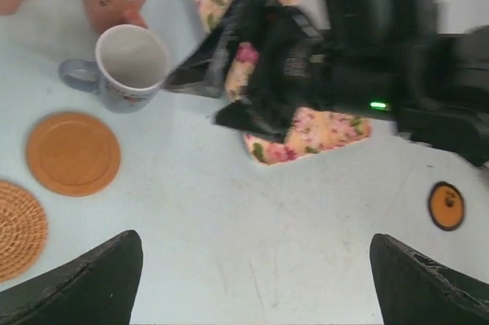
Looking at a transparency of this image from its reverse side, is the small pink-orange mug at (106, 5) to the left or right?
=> Right.
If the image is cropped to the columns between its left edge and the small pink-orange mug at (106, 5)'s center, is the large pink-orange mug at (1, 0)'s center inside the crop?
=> Yes.
